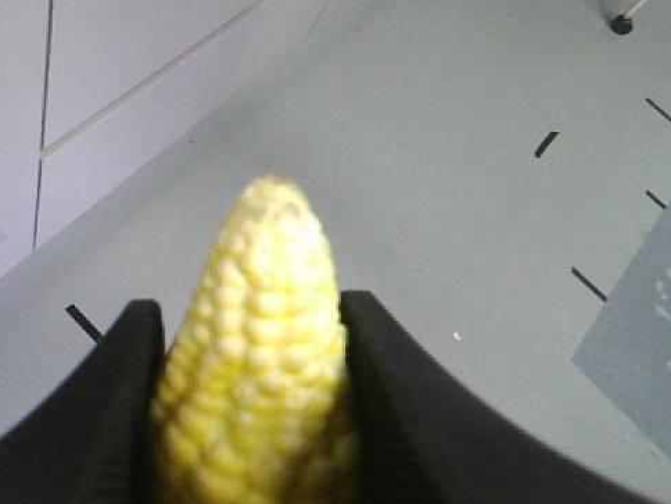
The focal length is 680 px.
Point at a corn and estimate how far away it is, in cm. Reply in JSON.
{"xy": [253, 435], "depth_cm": 8.2}
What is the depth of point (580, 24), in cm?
209.5
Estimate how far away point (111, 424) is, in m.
0.076
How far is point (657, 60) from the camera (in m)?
2.128
